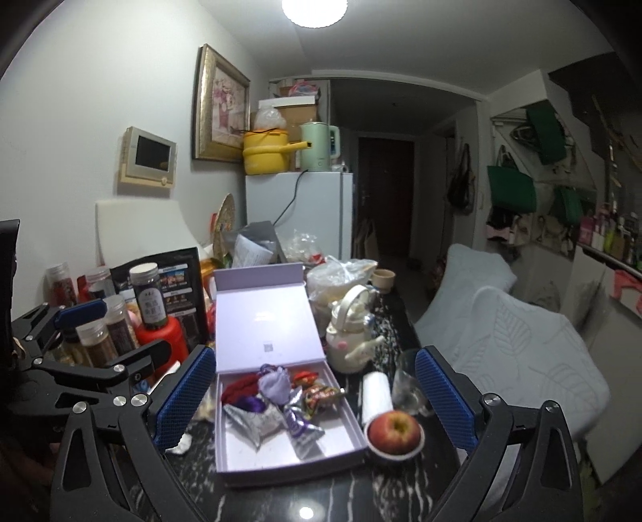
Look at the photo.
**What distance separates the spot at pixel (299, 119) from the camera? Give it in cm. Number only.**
112.4

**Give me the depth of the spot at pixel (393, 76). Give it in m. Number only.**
1.295

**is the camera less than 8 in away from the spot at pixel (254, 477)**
Nope

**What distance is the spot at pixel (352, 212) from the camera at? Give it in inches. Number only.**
43.4

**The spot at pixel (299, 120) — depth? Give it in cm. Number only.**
112.7

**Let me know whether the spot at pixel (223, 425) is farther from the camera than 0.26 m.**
Yep

